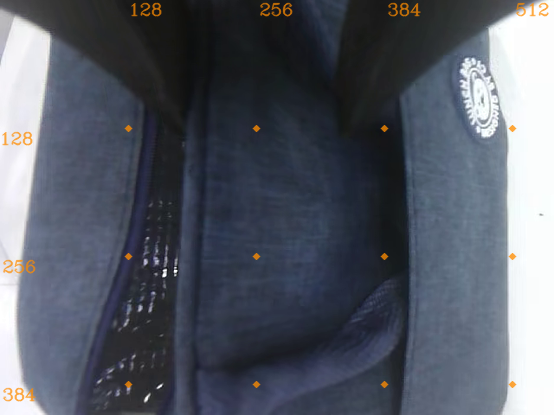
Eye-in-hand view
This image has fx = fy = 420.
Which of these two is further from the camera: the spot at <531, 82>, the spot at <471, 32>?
The spot at <531, 82>.

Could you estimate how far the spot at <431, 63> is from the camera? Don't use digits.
Eight centimetres.

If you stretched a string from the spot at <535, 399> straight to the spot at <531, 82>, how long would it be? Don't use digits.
Sixteen centimetres.

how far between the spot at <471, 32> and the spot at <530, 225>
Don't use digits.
Eighteen centimetres.

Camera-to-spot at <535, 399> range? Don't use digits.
Twenty-one centimetres.

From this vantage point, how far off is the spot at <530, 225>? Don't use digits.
Twenty-two centimetres.

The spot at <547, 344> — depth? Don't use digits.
Twenty-one centimetres.

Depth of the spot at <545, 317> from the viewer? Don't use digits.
Twenty-one centimetres.

